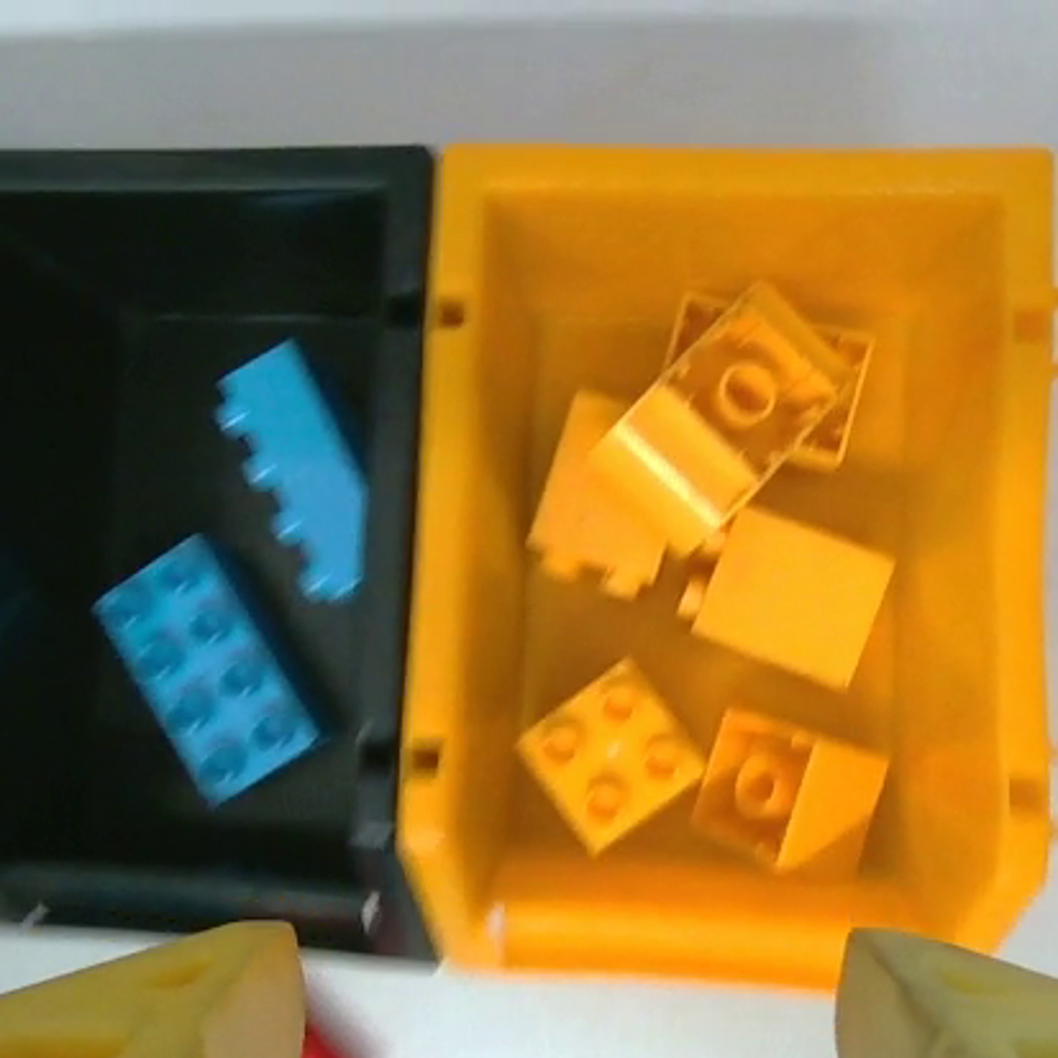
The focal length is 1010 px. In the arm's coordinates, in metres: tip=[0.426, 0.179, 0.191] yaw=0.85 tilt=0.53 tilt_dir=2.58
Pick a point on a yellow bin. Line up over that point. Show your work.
Yellow bin: at (951, 231)
Going straight down, the gripper lands at: (627, 800)
Error right in the image ≈ 0.069 m
Error up in the image ≈ 0.120 m
Image right, in the arm's axes = (cos(yaw), sin(yaw)) = (cos(0.85), sin(0.85)) = (0.660, 0.751)
Image up, in the arm's axes = (-sin(yaw), cos(yaw)) = (-0.751, 0.660)
Move = error right × image right + error up × image up = 0.069 × (0.660, 0.751) + 0.120 × (-0.751, 0.660) = (-0.045, 0.131) m
Goal = tip + move = (0.426, 0.179) + (-0.045, 0.131) = (0.381, 0.310) m
Length of the move = √((-0.045)² + 0.131²) = 0.139 m
Lined up to begin with (within 0.02 m)? 0.139 ≥ 0.02, so no
